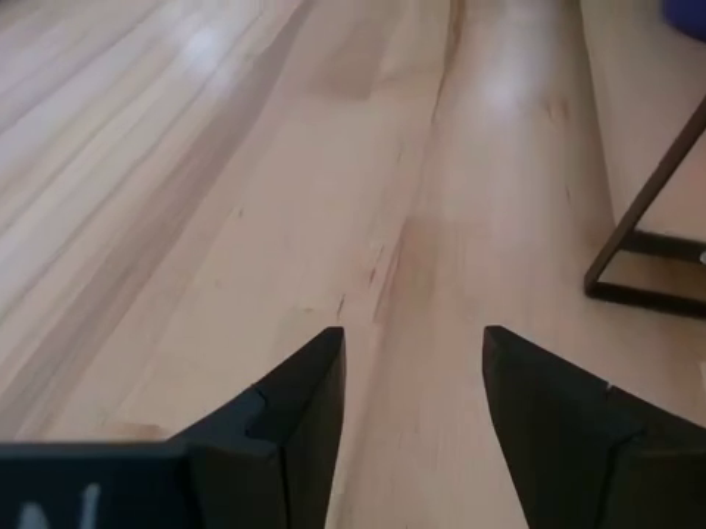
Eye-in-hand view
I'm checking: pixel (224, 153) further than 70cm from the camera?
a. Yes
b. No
b
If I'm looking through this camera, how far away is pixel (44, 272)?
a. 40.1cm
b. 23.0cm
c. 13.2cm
b
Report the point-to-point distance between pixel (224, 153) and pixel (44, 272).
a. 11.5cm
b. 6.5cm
a
